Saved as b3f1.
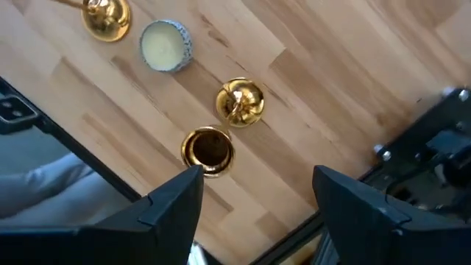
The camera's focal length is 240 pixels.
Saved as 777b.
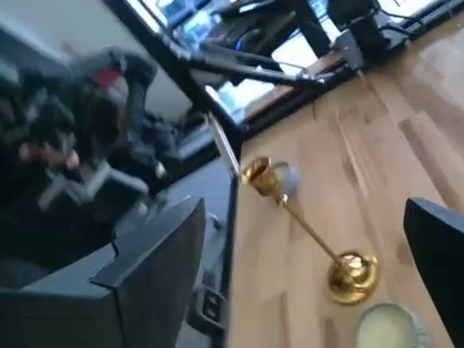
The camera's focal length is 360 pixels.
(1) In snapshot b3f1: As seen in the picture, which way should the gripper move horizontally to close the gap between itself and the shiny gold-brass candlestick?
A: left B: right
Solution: A
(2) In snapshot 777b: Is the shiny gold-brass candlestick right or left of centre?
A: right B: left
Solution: A
